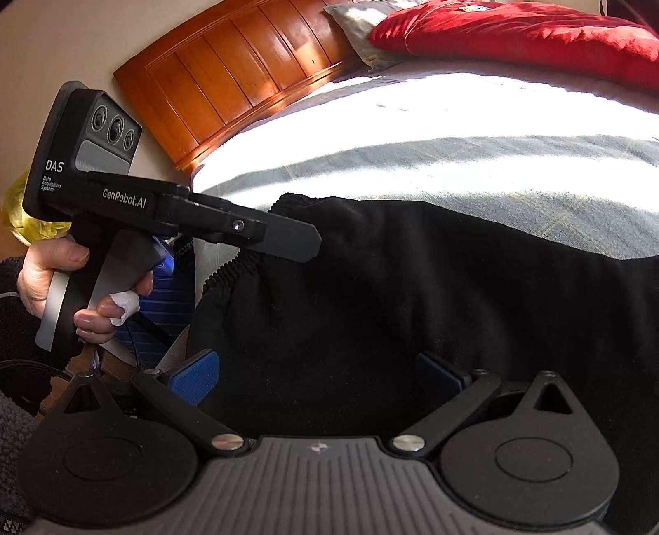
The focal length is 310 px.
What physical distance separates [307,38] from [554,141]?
109.4 centimetres

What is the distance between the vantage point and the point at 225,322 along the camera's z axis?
0.235 m

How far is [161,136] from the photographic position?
0.943m

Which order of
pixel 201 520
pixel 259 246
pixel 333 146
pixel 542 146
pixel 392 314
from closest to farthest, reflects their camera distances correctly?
pixel 201 520 → pixel 259 246 → pixel 392 314 → pixel 542 146 → pixel 333 146

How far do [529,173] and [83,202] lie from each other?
1.167 ft

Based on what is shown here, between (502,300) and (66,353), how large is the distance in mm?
275

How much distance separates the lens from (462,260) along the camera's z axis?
0.593 feet

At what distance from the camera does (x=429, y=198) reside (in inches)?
11.50

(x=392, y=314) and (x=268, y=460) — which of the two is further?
(x=392, y=314)

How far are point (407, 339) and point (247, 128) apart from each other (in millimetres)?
1079

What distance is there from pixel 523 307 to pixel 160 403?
0.173 m

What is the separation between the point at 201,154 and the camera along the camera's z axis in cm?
103.9

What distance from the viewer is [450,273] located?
0.179m

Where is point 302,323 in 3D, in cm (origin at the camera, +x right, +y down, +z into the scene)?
(-1.8, 3.7, 20.2)

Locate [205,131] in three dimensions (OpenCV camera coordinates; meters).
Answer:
(-0.459, -0.516, 1.008)

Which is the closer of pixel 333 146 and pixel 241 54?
pixel 333 146

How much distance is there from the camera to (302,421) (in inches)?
6.42

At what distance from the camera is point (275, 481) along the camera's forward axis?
0.045 meters

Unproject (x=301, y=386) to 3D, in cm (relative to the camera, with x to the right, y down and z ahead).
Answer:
(-1.7, 7.2, 17.7)

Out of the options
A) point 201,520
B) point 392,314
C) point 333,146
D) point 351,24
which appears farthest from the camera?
point 351,24

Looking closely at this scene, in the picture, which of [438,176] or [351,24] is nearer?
[438,176]

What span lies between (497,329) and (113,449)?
0.555ft

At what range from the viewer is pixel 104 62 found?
30.05 inches
